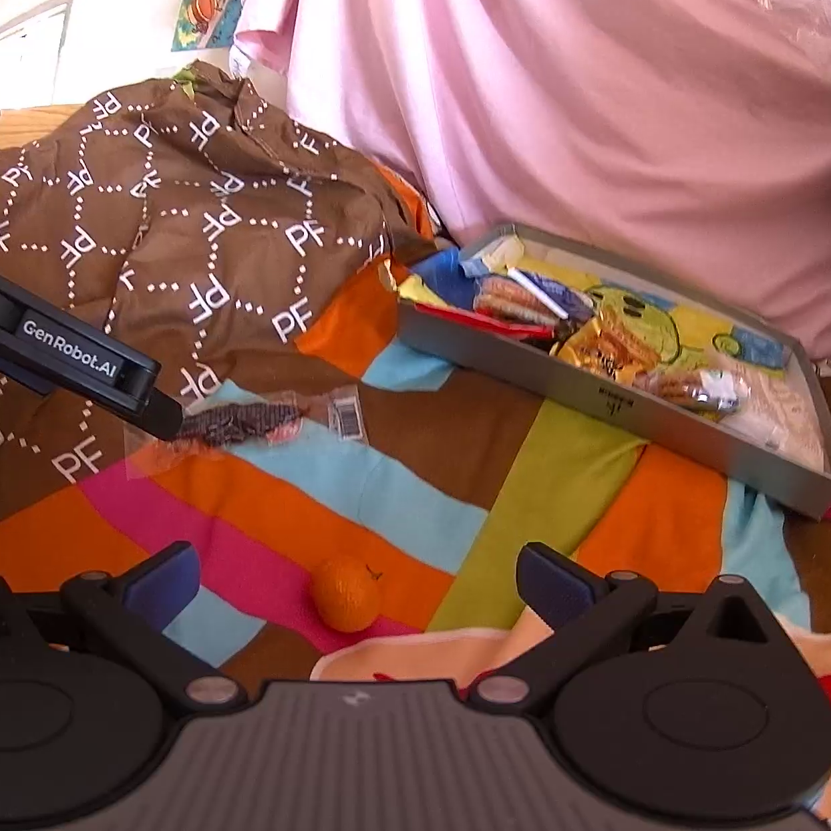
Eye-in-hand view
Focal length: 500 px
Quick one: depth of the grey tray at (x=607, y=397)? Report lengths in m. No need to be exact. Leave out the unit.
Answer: 0.28
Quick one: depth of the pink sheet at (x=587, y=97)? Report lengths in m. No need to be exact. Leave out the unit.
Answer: 0.40
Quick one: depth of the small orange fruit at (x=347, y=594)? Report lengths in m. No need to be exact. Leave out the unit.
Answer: 0.21
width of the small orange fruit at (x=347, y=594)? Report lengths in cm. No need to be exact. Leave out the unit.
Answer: 3
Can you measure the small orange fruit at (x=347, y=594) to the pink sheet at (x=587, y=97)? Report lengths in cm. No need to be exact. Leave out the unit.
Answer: 53
